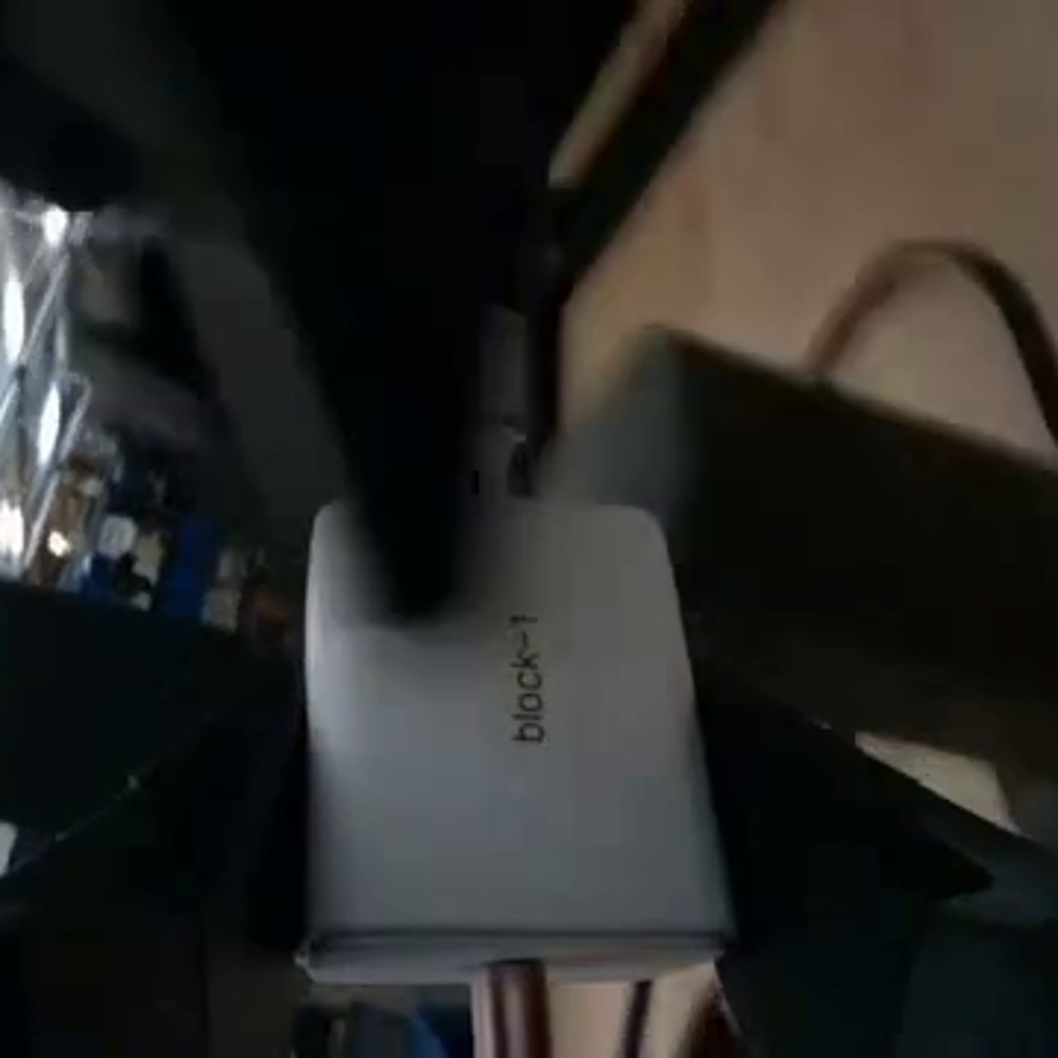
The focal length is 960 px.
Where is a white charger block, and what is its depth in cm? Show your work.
Location: (506, 753)
Edge pixels: (505, 507), (516, 959)
Apparent span = sqrt((516 - 505)^2 + (959 - 507)^2) = 452 px
True span: about 4.2 cm
Distance from the camera = focal length * true span / apparent span = 960 * 4.2 / 452 = 8.9 cm
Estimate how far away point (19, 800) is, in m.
3.050
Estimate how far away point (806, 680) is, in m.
0.171
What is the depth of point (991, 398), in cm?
28.6
